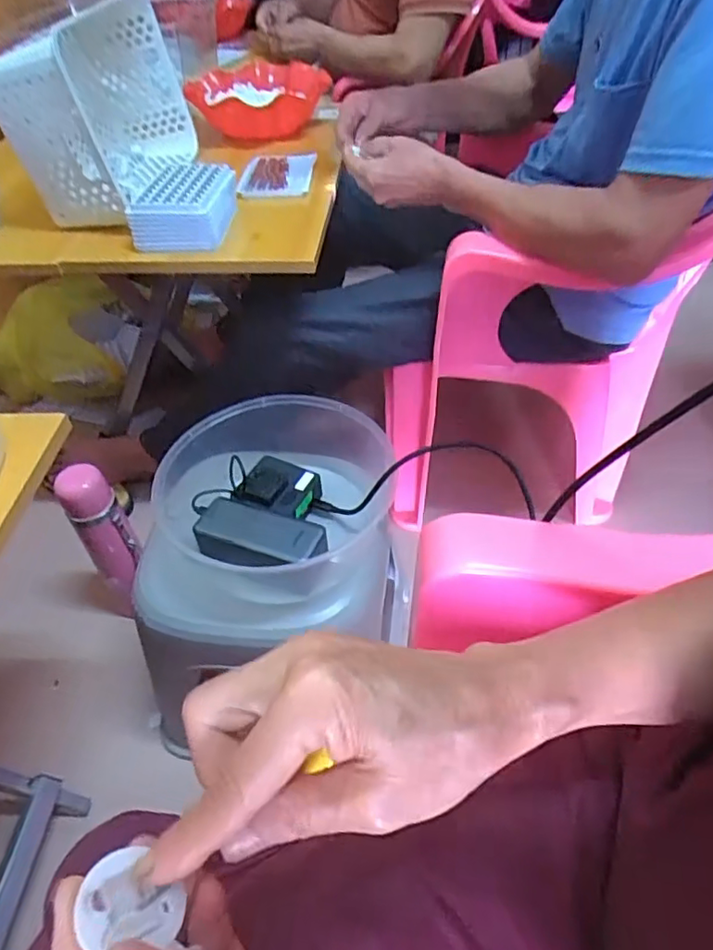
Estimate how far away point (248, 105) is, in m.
0.934
